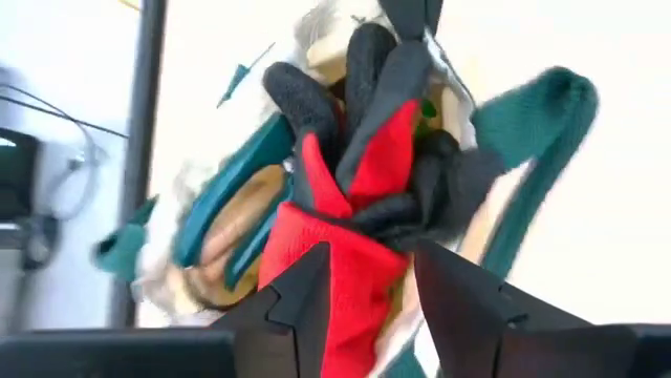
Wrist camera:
Question: Who's farther from the camera here, the glove located at (351, 210) or the point at (239, 240)?
Answer: point at (239, 240)

Question: Based on this photo, what's the distance between the point at (87, 121) and the glove located at (351, 210) (mm)? Just the number.
Answer: 2208

Question: At what distance from the camera does the point at (579, 168) appear (mm)? Just the number.
Answer: 231

Question: What's the depth of the point at (79, 233) in this frame (mm)? Just the number.
Answer: 1695

